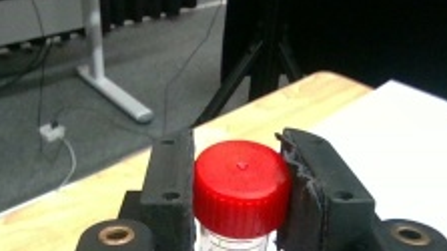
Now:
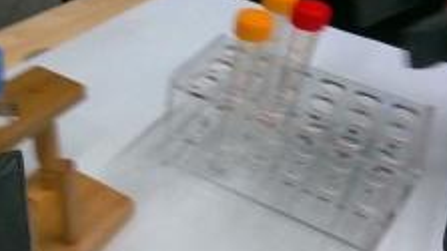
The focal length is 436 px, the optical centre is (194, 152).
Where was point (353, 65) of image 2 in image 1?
out of view
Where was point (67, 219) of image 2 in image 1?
out of view
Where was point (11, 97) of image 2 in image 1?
out of view
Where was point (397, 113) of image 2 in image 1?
out of view
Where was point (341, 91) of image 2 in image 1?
out of view
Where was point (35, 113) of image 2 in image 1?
out of view
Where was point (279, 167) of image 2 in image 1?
out of view
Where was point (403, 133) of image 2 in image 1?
out of view
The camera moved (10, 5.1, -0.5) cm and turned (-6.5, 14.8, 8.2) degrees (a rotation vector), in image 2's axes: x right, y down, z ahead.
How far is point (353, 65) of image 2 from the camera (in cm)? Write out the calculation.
Match in image 1: out of view, so can't triangulate
Depth by eye: about 46.6 cm
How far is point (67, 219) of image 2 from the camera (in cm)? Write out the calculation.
Match in image 1: out of view, so can't triangulate
Depth by eye: about 22.4 cm
